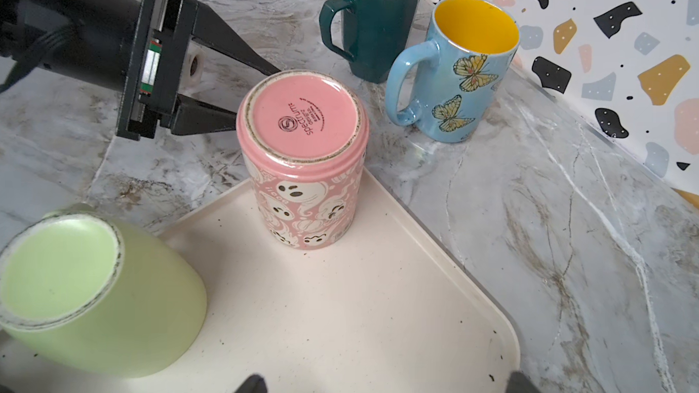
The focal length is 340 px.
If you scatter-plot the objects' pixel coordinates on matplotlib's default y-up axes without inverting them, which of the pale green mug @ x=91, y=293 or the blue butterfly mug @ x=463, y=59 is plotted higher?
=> The pale green mug.
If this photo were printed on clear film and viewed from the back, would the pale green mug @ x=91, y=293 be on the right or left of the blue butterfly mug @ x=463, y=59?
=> Right.
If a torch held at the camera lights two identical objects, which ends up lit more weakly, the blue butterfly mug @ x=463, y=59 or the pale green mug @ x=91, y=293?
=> The blue butterfly mug.
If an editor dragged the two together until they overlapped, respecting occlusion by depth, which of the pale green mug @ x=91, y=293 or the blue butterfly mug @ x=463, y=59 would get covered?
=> The blue butterfly mug.
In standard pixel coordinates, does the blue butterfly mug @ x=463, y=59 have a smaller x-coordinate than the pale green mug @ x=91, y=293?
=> No.
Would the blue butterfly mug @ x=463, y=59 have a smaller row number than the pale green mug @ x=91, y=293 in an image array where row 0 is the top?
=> Yes.
